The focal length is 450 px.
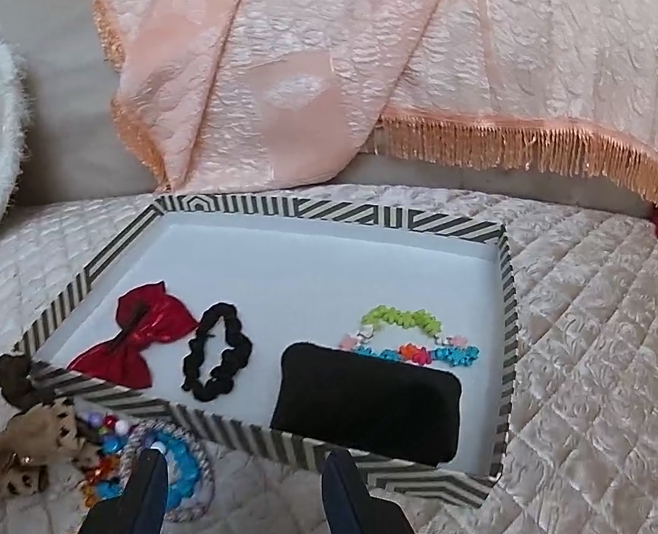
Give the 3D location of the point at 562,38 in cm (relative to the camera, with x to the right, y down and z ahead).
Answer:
(24.6, -23.9, 37.2)

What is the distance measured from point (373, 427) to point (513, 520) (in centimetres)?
9.4

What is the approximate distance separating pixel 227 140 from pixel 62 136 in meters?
0.272

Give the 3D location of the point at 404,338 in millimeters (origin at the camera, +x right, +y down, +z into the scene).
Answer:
(52, 47, 302)

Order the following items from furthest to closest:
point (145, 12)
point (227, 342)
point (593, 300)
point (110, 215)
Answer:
point (110, 215)
point (145, 12)
point (593, 300)
point (227, 342)

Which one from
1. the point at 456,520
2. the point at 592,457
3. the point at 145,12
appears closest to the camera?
the point at 456,520

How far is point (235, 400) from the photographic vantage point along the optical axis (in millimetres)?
265

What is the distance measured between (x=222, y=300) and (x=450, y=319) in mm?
175

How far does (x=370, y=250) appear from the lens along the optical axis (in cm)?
38.8

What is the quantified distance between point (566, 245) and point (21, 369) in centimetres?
47.0

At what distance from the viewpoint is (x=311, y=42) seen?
427 mm

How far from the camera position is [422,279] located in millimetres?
355

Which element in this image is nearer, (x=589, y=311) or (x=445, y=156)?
(x=589, y=311)

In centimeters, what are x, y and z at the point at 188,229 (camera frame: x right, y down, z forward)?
(-14.0, -4.0, 44.1)

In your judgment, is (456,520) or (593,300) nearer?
(456,520)

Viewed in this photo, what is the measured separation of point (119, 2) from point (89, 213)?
0.292 meters

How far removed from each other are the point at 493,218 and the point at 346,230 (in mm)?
155

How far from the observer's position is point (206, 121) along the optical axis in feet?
1.626

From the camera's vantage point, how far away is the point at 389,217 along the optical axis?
0.382 m

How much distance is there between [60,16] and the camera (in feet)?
1.549

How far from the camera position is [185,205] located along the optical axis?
432mm

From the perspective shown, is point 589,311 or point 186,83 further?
point 186,83

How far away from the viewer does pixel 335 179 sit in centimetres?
50.8
